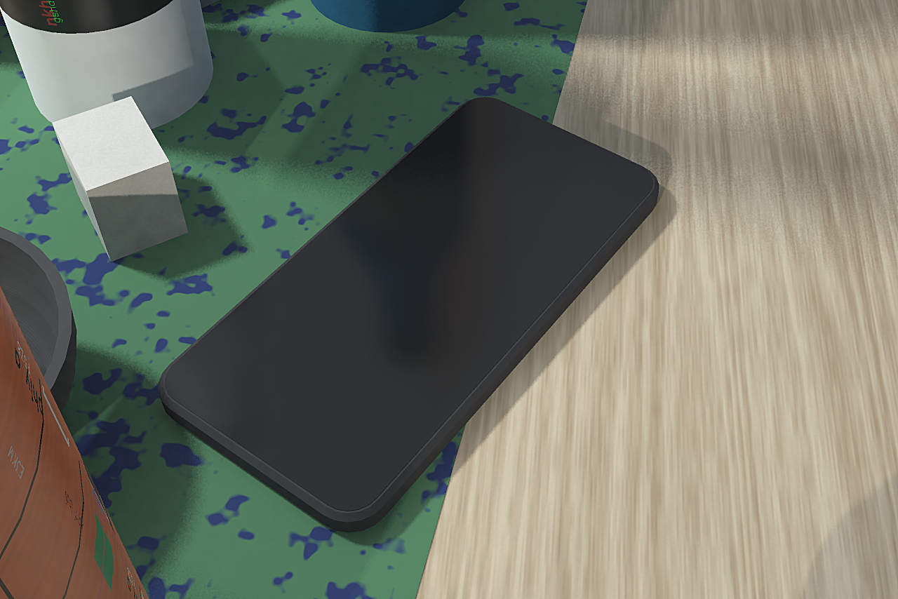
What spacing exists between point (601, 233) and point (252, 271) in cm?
10.0

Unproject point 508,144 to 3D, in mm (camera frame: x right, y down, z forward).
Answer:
(18, -48, 347)

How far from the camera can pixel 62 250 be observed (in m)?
0.331

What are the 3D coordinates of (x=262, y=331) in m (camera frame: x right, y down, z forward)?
(-0.049, 0.008, 0.300)

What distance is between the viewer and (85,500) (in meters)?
0.152

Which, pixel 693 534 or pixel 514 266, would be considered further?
pixel 514 266

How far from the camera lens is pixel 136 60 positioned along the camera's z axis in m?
0.345

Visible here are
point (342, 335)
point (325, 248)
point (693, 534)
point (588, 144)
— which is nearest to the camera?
point (693, 534)

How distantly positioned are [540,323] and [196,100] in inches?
5.80

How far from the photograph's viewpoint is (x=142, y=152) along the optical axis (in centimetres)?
31.6

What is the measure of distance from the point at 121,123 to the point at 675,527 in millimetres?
189

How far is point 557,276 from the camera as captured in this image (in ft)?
1.023

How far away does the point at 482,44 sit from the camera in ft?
1.286

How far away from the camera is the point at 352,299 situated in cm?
30.7

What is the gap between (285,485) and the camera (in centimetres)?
27.1

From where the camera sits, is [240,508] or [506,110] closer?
[240,508]

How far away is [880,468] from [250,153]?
0.674 feet
